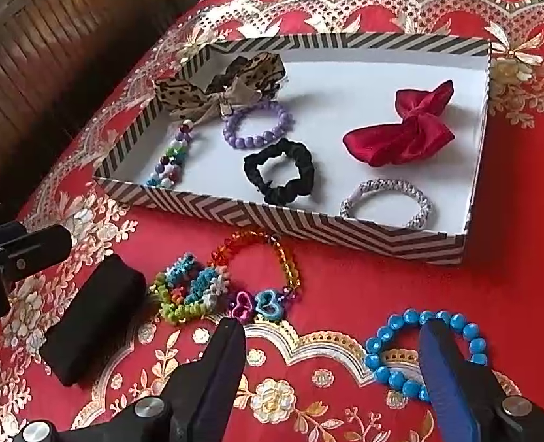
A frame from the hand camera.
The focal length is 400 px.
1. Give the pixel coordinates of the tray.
[296, 220]
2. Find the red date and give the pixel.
I don't see a red date.
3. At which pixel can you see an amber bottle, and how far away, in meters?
I can't answer that: there isn't an amber bottle in the photo.
